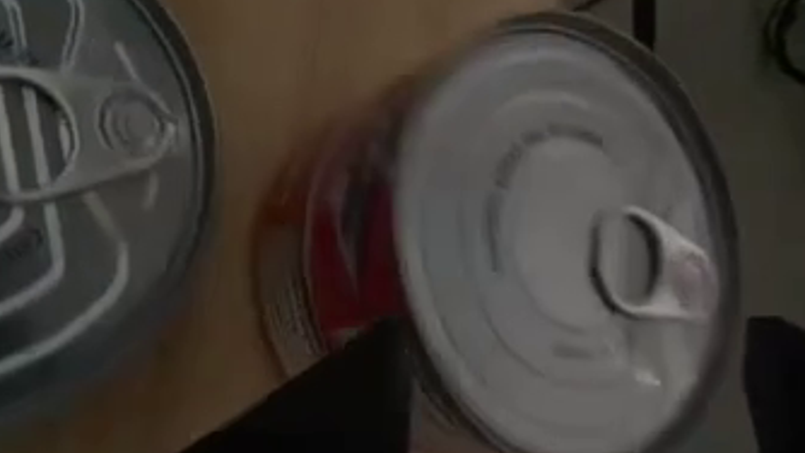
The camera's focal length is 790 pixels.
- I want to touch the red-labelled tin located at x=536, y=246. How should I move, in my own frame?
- left: 0.2 inches, up: 0.2 inches, forward: 1.0 inches
